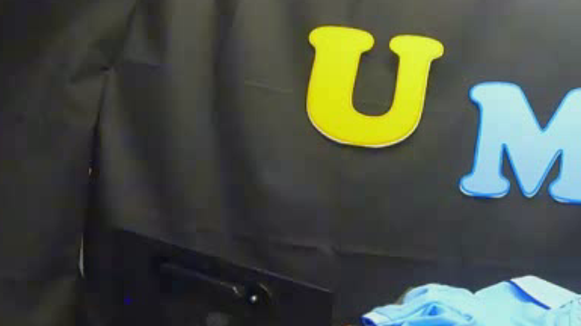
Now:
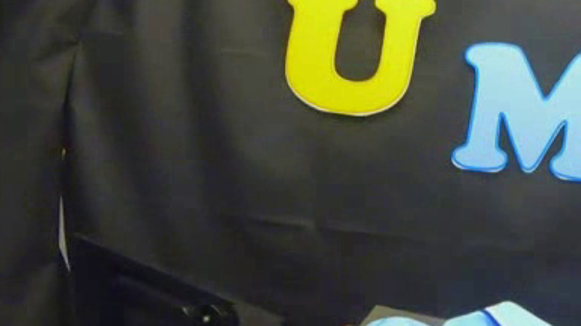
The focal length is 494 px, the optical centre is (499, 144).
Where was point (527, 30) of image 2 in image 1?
[524, 70]
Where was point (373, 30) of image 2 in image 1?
[387, 70]
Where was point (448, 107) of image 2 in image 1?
[456, 140]
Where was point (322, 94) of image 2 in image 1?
[340, 127]
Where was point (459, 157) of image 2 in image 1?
[466, 184]
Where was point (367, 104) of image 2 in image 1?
[382, 137]
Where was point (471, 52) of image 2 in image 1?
[475, 90]
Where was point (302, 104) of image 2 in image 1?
[322, 137]
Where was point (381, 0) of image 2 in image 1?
[394, 43]
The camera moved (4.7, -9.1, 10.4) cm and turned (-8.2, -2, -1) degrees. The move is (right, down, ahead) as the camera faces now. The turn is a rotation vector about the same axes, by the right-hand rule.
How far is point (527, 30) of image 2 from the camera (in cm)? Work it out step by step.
In image 1: (524, 70)
Lens distortion: too large to triangulate
Depth by eye ≈ 104.9 cm
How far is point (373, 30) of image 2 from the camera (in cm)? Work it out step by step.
In image 1: (387, 70)
Lens distortion: too large to triangulate
Depth by eye ≈ 101.8 cm
